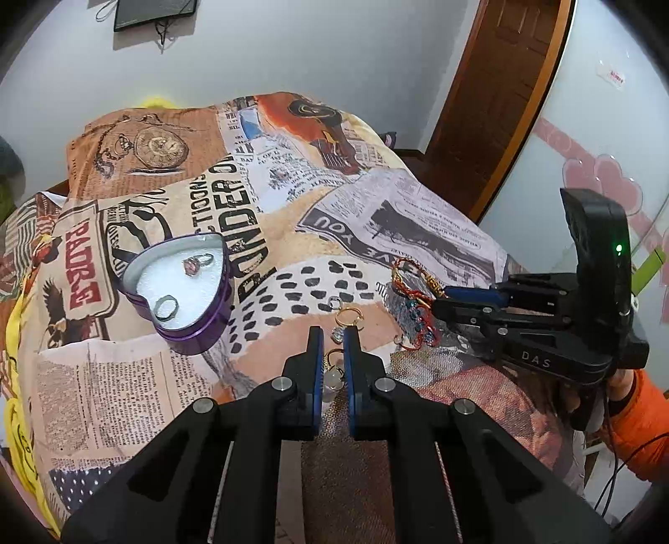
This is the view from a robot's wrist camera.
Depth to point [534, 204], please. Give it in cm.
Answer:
approx. 89.5 cm
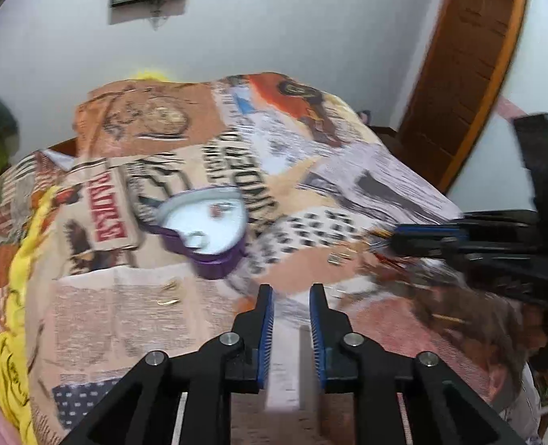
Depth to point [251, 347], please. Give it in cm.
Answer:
approx. 7.6 cm
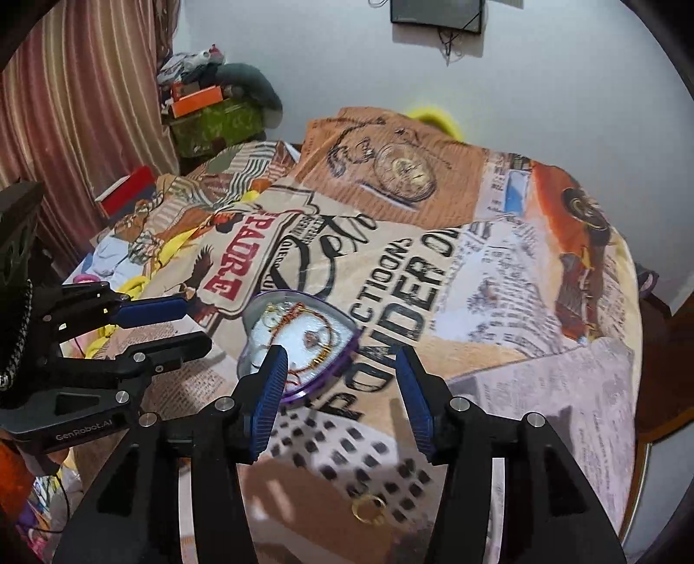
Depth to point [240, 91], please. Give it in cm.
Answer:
approx. 112.9 cm
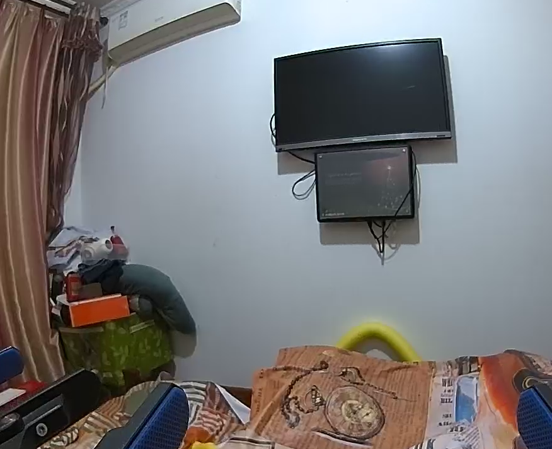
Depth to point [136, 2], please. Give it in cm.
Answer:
approx. 203.6 cm
